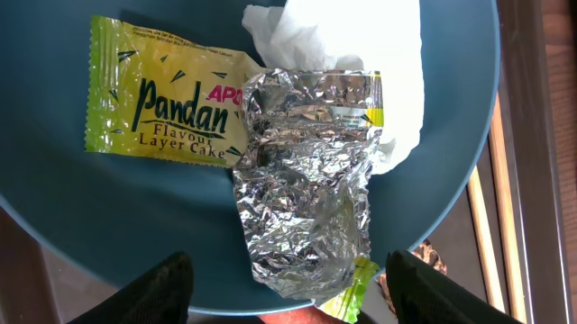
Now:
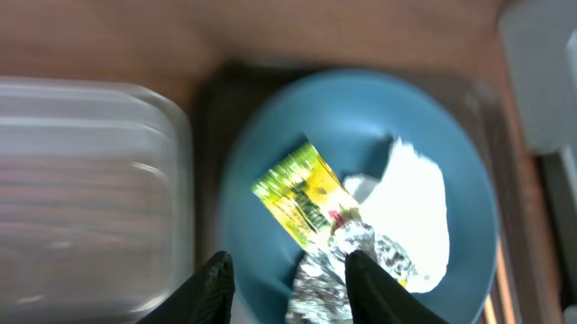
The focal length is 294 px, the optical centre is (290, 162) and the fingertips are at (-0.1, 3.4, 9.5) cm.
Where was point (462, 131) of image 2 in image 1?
out of view
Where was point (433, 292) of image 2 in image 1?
[397, 168]
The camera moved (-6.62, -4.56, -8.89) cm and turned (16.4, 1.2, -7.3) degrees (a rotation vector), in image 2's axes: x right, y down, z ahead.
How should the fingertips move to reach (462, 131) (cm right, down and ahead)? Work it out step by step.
Same point in image 1: out of view, so can't triangulate
Depth ~ 22.8 cm
Right of the camera = (x - centre x) * depth / focal length = (462 - 290) * 22.8 / 294 = 13.3 cm
Down from the camera = (y - centre y) * depth / focal length = (131 - 162) * 22.8 / 294 = -2.4 cm
Offset = (right, down, depth) - fingertips = (13.3, -2.4, 22.8) - (-0.1, 3.4, 9.5) = (13.4, -5.8, 13.3) cm
Would the fingertips close on that exact spot? no
